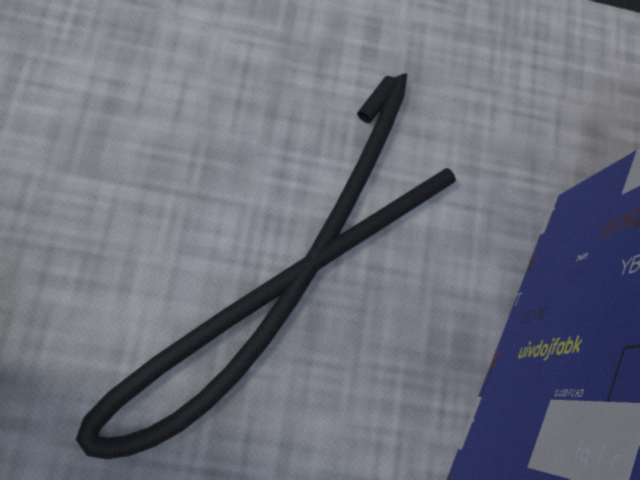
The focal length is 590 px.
Prompt: Out of the spot at pixel (380, 83) and the spot at pixel (215, 402), which one is the farther away?
A. the spot at pixel (215, 402)
B. the spot at pixel (380, 83)
Response: B.

Prompt: What's the camera depth reading for the spot at pixel (224, 314)?
A. 0.381 metres
B. 0.190 metres
C. 0.047 metres
D. 0.094 metres
Response: B.

Prompt: Compute the depth of the spot at pixel (452, 433) in camera coordinates.
A. 0.197 metres
B. 0.098 metres
Response: A.

Prompt: distance from the spot at pixel (270, 244) to the spot at pixel (224, 314)?
A. 0.052 metres
B. 0.030 metres
Response: B.

Prompt: how far apart the spot at pixel (215, 402) and the spot at pixel (452, 433)
A. 0.079 metres
B. 0.250 metres
C. 0.141 metres
D. 0.045 metres
Response: A.

Prompt: From where this photo was taken, how far away is the spot at pixel (87, 358)?
A. 0.186 metres
B. 0.130 metres
Response: A.

Prompt: 0.44 metres: is the spot at pixel (506, 320) farther than that from the camera?
A. Yes
B. No
Response: B.

Prompt: Could you estimate how far the spot at pixel (270, 244) is from the camera?
A. 0.204 metres
B. 0.359 metres
C. 0.116 metres
Response: A.

